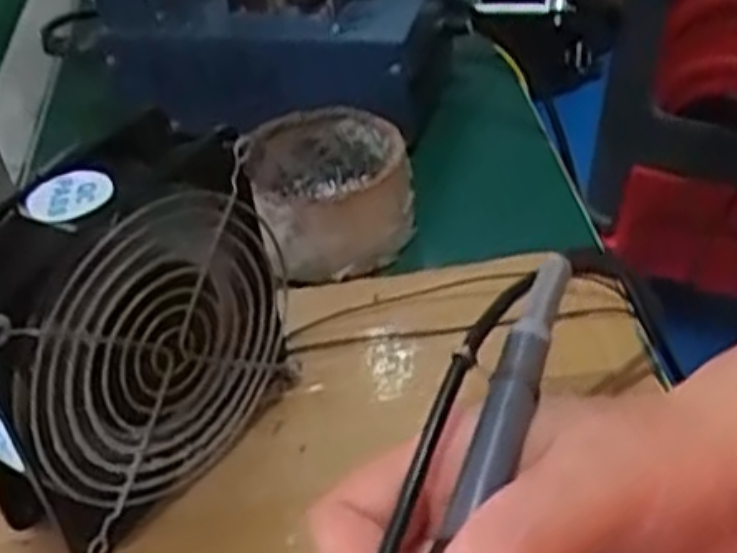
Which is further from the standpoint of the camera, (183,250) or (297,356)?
(297,356)

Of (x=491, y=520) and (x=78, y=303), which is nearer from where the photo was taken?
(x=491, y=520)

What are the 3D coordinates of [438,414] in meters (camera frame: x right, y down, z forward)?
(0.019, 0.037, 0.272)

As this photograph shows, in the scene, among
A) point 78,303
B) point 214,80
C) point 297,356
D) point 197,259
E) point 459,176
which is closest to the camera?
point 78,303

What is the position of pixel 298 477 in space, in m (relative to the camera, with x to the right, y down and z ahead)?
(-0.027, 0.078, 0.394)

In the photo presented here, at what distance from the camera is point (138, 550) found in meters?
0.368

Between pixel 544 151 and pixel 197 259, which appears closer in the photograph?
pixel 197 259

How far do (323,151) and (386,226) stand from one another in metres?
0.072

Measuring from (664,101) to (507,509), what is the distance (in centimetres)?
104.6

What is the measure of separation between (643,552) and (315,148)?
1.033 ft

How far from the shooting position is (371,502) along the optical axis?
0.279 meters

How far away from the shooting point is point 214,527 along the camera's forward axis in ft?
1.228

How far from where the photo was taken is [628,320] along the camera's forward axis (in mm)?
441

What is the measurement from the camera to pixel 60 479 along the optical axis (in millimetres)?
334

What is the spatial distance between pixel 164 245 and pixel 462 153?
0.337m

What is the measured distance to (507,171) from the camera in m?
0.675

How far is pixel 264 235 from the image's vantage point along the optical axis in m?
0.380

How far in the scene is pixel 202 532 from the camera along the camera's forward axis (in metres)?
0.373

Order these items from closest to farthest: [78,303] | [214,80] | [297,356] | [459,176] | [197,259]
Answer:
[78,303] → [197,259] → [297,356] → [214,80] → [459,176]

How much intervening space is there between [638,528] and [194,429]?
180 mm

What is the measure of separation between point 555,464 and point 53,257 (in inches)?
6.56

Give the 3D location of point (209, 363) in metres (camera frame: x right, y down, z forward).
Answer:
(-0.058, 0.032, 0.372)

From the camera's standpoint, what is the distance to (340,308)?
457 millimetres
